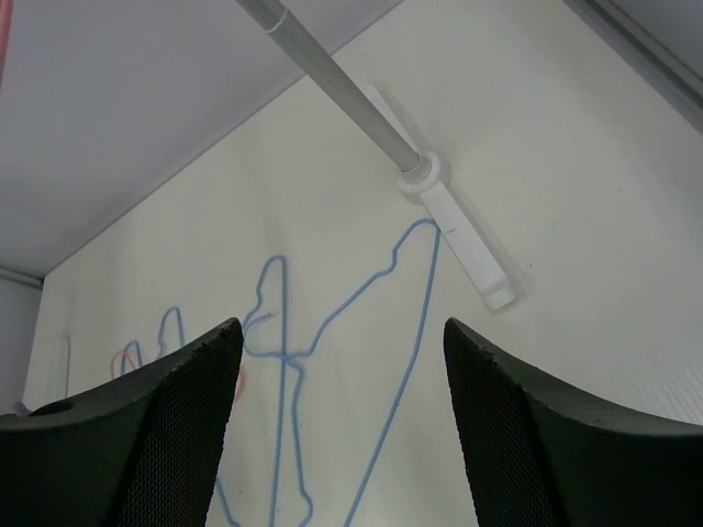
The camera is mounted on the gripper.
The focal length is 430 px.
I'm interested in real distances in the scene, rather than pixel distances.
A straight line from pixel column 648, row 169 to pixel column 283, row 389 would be 44 cm long.
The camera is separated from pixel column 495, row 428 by 10 cm.
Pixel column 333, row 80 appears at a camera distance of 36 cm.
